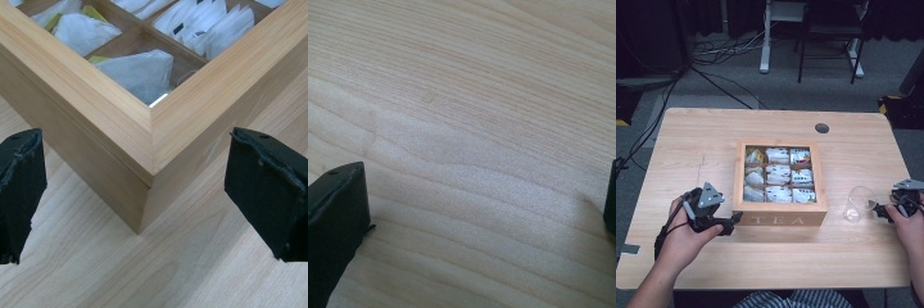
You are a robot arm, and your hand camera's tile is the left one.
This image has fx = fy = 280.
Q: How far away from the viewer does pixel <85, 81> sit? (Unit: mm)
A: 129
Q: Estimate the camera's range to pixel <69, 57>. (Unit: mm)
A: 136
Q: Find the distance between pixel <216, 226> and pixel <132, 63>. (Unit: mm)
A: 117
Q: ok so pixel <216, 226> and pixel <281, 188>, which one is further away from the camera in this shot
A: pixel <216, 226>
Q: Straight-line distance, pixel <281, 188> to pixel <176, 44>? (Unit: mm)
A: 116
